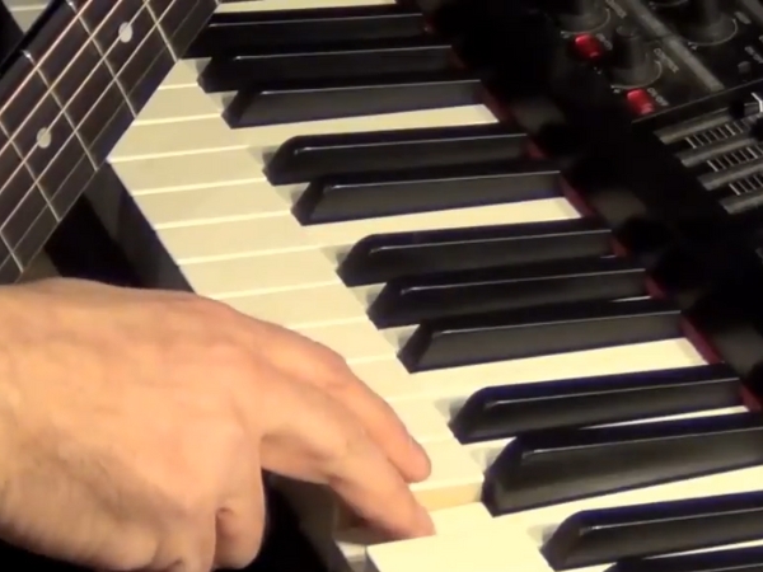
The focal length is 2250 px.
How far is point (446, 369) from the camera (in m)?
0.694
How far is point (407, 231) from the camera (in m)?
0.734
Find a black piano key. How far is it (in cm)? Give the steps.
Location: (594, 401)
Edges: (449, 423), (739, 383)
Apparent size = √((739 − 449)² + (423 − 383)²) = 293 px
Actual size ≈ 8.9 cm
Depth = focal length × actual size / apparent size = 2250 × 8.9 / 293 = 68.3 cm
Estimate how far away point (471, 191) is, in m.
0.752
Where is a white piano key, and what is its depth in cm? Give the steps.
Location: (210, 120)
Edges: (118, 143), (496, 120)
Apparent size = √((496 − 118)² + (143 − 120)²) = 379 px
Actual size ≈ 13.0 cm
Depth = focal length × actual size / apparent size = 2250 × 13.0 / 379 = 77.2 cm
